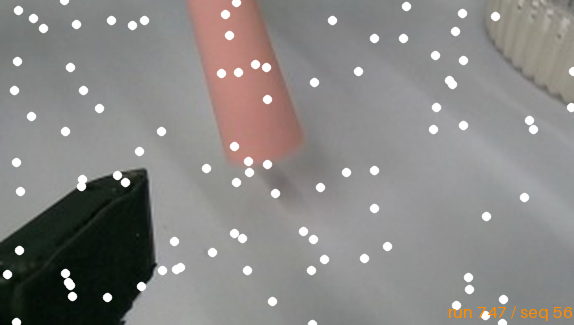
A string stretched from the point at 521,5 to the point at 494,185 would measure 8.2 cm.
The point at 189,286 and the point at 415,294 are 8.2 cm apart.
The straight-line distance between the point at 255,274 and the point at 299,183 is 4.3 cm.
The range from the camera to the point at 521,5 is 18.8 cm.
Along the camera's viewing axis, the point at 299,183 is 19.1 cm out.
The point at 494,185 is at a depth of 17.5 cm.
